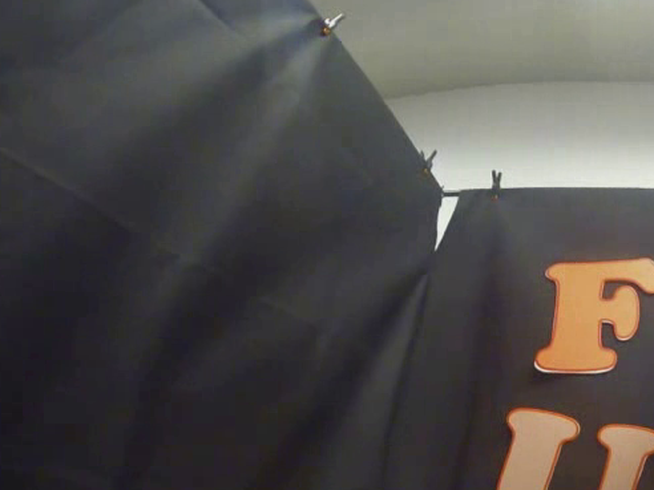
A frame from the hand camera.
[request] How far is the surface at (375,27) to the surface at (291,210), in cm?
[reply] Around 223.4 cm
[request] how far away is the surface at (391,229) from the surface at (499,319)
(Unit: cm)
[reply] Around 34.1 cm
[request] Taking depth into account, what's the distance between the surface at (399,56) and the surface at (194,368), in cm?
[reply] Around 258.6 cm
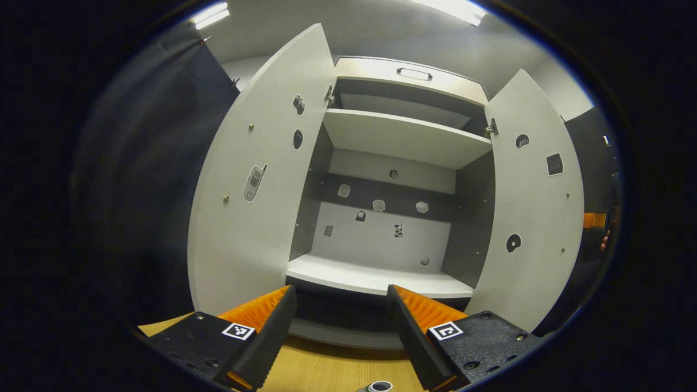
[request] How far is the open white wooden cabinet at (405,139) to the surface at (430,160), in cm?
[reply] Around 17.1 cm
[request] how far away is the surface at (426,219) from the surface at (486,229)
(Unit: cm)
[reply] Around 25.3 cm
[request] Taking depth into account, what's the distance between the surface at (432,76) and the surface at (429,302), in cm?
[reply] Around 64.9 cm
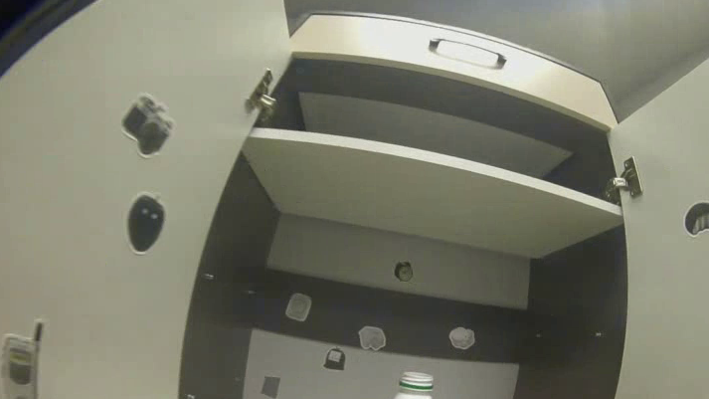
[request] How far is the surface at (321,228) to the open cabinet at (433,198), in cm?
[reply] Around 22.9 cm
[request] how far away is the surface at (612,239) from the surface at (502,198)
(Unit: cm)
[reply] Around 17.9 cm
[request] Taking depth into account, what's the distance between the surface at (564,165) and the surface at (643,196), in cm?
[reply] Around 22.1 cm
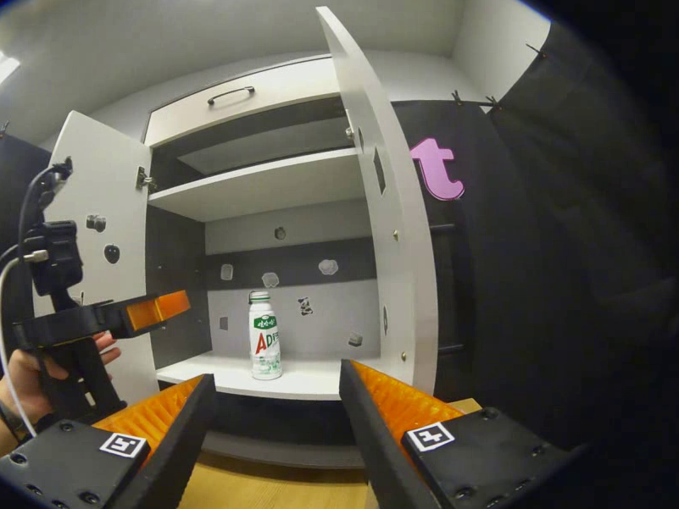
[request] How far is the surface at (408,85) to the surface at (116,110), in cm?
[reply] Around 248.6 cm
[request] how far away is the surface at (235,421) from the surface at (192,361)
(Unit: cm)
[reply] Around 22.5 cm
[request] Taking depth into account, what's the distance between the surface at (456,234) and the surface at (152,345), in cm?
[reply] Around 97.8 cm
